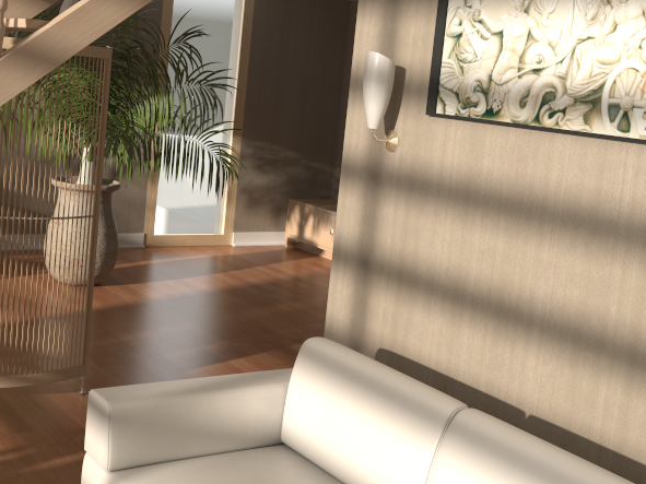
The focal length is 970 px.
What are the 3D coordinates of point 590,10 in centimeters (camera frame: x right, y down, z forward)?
(78, -67, 279)

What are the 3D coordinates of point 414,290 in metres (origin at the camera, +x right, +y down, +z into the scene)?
(0.32, 0.17, 3.46)

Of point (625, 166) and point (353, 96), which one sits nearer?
point (625, 166)

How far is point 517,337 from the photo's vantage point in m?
3.07

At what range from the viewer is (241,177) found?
8.85 meters

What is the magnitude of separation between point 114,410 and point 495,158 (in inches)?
55.9

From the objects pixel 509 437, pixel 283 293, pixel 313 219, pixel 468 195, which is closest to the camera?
pixel 509 437

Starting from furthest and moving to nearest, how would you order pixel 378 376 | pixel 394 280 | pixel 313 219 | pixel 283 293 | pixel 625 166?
pixel 313 219, pixel 283 293, pixel 394 280, pixel 378 376, pixel 625 166

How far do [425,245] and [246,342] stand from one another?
103 inches

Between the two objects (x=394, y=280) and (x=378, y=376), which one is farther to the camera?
(x=394, y=280)

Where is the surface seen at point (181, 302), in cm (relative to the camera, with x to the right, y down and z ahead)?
(-96, 41, 662)

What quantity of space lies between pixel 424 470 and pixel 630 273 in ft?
2.58

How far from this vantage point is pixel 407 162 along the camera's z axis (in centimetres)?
348

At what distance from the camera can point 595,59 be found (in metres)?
2.78

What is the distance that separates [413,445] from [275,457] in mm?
556

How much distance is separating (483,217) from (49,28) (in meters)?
1.52

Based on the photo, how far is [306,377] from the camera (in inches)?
125

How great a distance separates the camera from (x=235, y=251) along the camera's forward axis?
8629 mm

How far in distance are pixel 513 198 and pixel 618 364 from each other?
0.61 m

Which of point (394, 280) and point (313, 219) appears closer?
point (394, 280)

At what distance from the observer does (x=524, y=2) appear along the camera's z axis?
118 inches

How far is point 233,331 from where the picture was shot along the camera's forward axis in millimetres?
6020

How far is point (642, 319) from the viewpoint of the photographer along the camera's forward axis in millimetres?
2699
